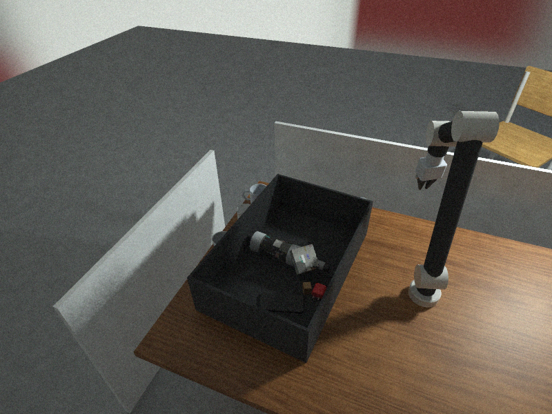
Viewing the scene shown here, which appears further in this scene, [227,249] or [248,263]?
[248,263]

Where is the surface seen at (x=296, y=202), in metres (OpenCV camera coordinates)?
(0.086, -0.019, 1.550)

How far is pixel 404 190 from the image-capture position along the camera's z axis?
5.766ft

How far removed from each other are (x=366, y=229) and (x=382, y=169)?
1.431 ft

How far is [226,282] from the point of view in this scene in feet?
4.280

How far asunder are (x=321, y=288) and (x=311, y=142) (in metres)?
0.800

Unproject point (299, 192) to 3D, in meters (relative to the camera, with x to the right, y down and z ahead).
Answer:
(0.097, -0.061, 1.506)

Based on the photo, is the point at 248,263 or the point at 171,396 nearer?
the point at 248,263

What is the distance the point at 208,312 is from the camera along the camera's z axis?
46.68 inches

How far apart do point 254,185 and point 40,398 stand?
4.514 ft

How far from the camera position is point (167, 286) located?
166.6 centimetres

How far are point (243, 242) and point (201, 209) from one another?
48.6 centimetres

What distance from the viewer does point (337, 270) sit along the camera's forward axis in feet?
3.687

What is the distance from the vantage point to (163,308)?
5.519 ft

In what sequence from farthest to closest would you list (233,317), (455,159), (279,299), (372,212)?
(372,212)
(279,299)
(233,317)
(455,159)

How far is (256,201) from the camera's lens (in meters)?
1.386

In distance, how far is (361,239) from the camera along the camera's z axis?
138.3cm
